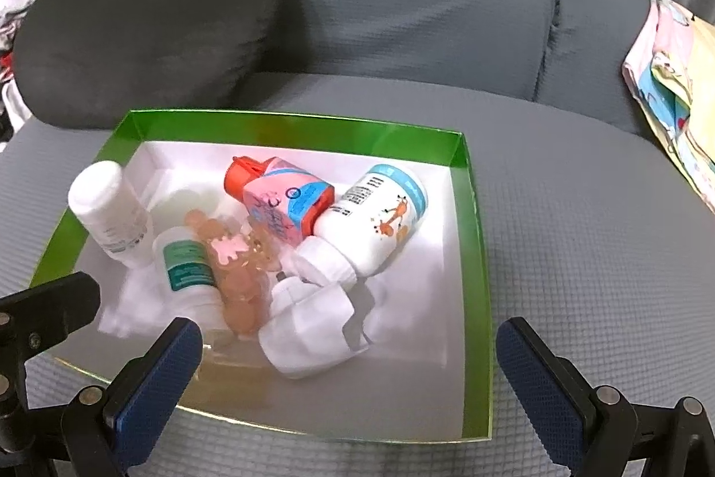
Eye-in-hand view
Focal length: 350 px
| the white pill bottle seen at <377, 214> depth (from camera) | 22 centimetres |
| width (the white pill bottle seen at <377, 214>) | 5 centimetres |
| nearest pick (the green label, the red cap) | the green label |
